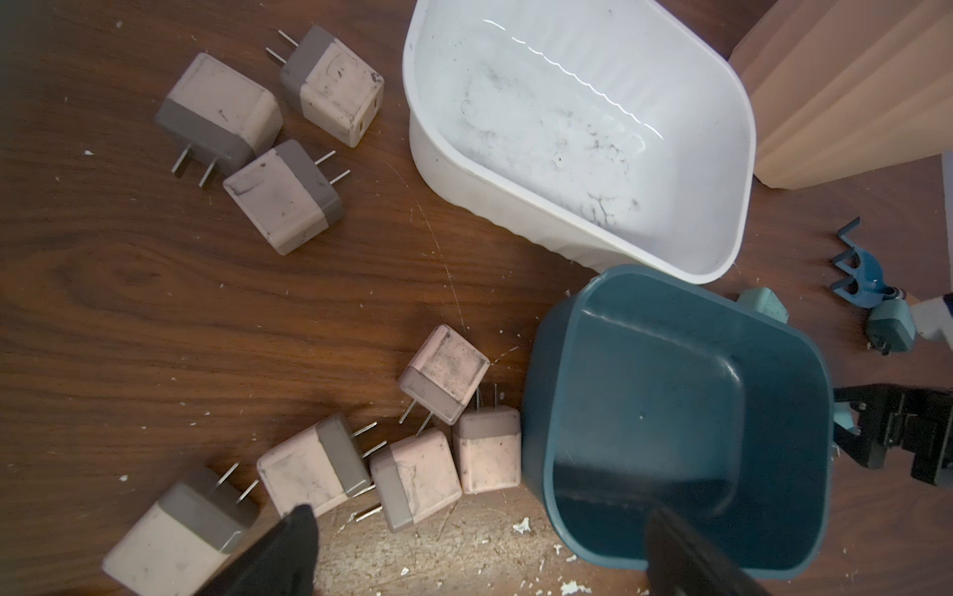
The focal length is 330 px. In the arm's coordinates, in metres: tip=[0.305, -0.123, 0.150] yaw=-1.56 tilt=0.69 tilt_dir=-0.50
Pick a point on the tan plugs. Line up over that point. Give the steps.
Tan plugs: pixel (415, 480)
Where the gripper would land: (402, 423)
Gap right in the picture ≈ 0.004 m
Gap up in the picture ≈ -0.025 m
Picture right, in the arm's axes = (cos(yaw), sin(yaw)) = (cos(-1.56), sin(-1.56)) = (0.011, -1.000)
Picture up, in the arm's axes = (-sin(yaw), cos(yaw)) = (1.000, 0.011)
Move = gap right · picture right + gap up · picture up = 0.004 · (0.011, -1.000) + (-0.025) · (1.000, 0.011) = (-0.025, -0.004) m
New position = tip + move = (0.305, -0.123) + (-0.025, -0.004) = (0.280, -0.127) m
Distance to move = √((-0.025)² + (-0.004)²) = 0.025 m
Lined up to begin with (within 0.02 m)? 0.025 ≥ 0.02, so no
